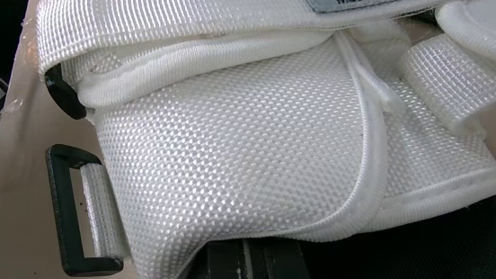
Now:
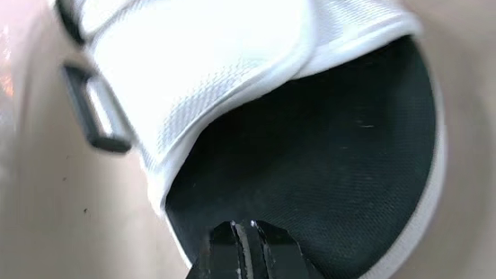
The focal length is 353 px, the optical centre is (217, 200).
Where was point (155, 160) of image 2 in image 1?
out of view
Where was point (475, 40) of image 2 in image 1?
out of view
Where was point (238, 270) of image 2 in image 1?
on the gripper
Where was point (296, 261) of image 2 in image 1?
on the gripper
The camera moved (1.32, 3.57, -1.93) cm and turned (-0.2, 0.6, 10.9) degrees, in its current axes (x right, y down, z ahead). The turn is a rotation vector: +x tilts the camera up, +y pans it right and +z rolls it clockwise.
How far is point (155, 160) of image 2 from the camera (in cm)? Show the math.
In image 1: out of view, so can't triangulate
Depth ≈ 10.3 cm
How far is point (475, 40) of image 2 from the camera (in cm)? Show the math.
In image 1: out of view, so can't triangulate
Depth ≈ 10.8 cm
